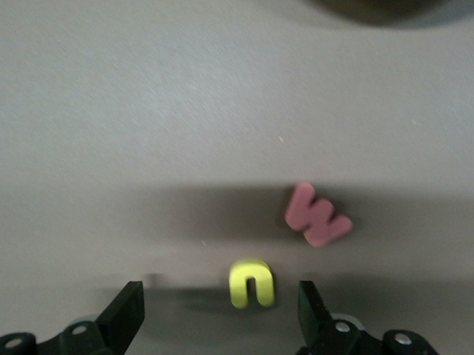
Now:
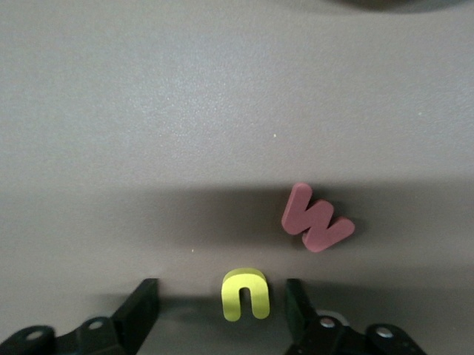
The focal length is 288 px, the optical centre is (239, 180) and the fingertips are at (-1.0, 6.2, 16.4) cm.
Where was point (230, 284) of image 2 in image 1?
[238, 274]
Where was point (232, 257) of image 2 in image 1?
[240, 249]
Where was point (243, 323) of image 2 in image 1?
[248, 310]
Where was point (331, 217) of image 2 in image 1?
[331, 214]
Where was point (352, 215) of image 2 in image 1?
[351, 214]
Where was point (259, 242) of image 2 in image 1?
[265, 236]
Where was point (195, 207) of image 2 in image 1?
[206, 203]
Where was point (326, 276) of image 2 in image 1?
[326, 269]
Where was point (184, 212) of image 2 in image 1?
[196, 208]
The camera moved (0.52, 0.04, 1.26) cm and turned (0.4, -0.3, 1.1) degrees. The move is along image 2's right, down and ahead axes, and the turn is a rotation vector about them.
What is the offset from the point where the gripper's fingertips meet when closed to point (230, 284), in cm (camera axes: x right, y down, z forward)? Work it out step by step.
Match in image 1: (238, 274)
Lens distortion: small
Without the rotation = (238, 274) rotated by (-0.4, 0.3, -1.1) degrees = (241, 276)
Shift in x = 241 - 230 = 11 px
Pixels from centre = 241 - 239 = 2 px
Depth = (focal length * move right - pixels from centre * move ahead) / shift = (288 * 0.52 - 2 * 1.26) / 11 = (149.76 - 2.52) / 11 = 147.24 / 11 = 13.4 cm
Right of the camera = (x - centre x) * depth / focal length = (230 - 239) * 13.4 / 288 = -0.4 cm
Down from the camera = (y - centre y) * depth / focal length = (284 - 180) * 13.4 / 288 = 4.8 cm
Offset = (right, down, depth) - fingertips = (-0.4, 4.8, 13.4) - (-1.0, 6.2, 16.4) = (0.6, -1.4, -3.0) cm
If I closed now, would that point be between the fingertips? maybe
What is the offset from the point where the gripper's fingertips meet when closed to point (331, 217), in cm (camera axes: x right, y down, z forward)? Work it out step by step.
Match in image 1: (331, 214)
Lens distortion: small
Without the rotation = (331, 214) rotated by (-0.4, 0.3, -1.1) degrees = (333, 214)
Shift in y = 214 - 217 = -3 px, too small to triangulate
Estimated depth ≈ 14.5 cm
Right of the camera = (x - centre x) * depth / focal length = (331 - 239) * 14.5 / 288 = 4.6 cm
Down from the camera = (y - centre y) * depth / focal length = (217 - 180) * 14.5 / 288 = 1.9 cm
Offset = (right, down, depth) - fingertips = (4.6, 1.9, 14.5) - (-1.0, 6.2, 16.4) = (5.6, -4.3, -1.9) cm
If I closed now, would that point be between the fingertips? no
